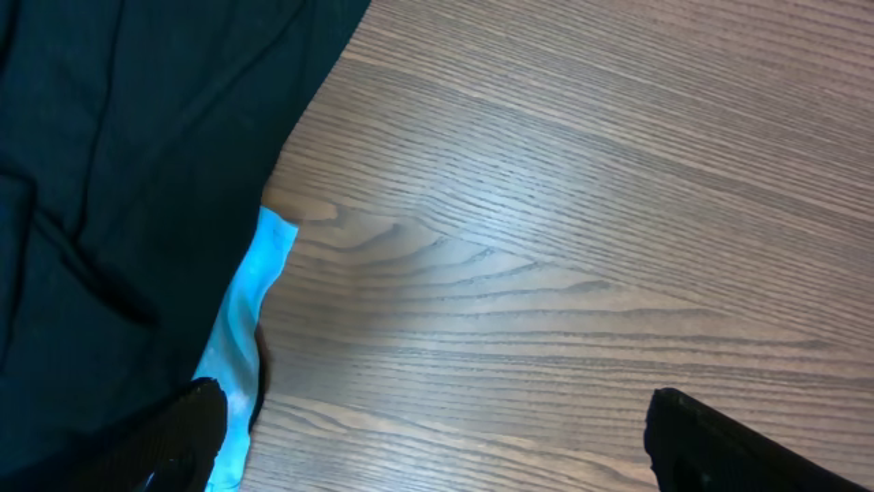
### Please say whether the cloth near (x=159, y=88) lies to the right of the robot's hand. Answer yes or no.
no

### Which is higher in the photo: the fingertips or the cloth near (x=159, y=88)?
the cloth near (x=159, y=88)

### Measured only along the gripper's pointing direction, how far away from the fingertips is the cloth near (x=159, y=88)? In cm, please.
approximately 17.8 cm

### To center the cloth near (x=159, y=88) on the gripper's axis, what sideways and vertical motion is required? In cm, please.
left: 14.9 cm; up: 4.5 cm

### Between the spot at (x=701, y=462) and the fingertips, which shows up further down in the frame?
the spot at (x=701, y=462)

